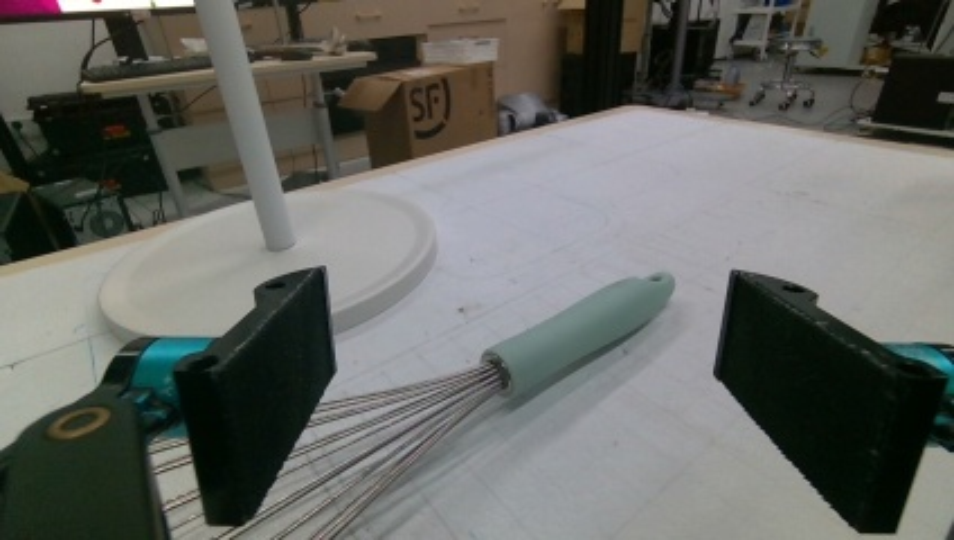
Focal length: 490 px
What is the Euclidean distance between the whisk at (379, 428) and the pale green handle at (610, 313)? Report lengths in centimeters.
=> Looks like 11.6 centimeters.
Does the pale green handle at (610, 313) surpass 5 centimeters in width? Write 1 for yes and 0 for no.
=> 0
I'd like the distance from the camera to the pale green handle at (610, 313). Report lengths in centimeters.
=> Roughly 22.9 centimeters from the viewpoint.
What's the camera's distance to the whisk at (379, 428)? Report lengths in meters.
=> 0.200 meters, roughly.
